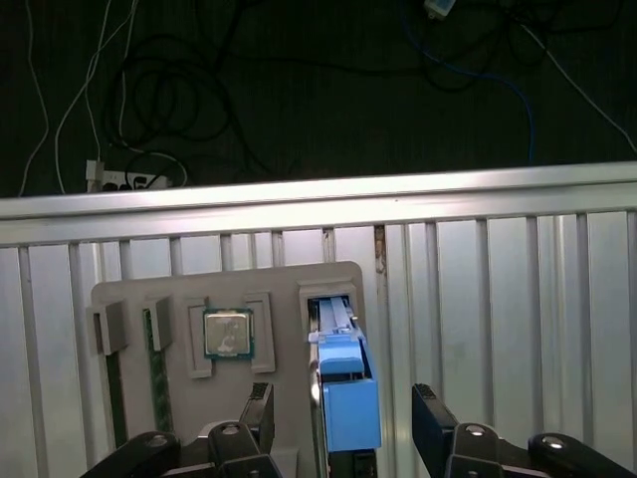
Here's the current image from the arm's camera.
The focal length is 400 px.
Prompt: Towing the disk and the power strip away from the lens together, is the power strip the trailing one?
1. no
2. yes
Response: 1. no

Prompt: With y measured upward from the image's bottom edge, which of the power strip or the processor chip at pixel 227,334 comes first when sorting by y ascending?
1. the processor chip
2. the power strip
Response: 1. the processor chip

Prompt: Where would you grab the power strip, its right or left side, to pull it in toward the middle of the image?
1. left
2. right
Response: 2. right

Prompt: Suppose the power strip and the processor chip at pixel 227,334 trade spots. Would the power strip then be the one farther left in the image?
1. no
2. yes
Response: 1. no

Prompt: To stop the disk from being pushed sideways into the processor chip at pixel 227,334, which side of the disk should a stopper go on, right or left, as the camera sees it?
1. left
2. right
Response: 1. left

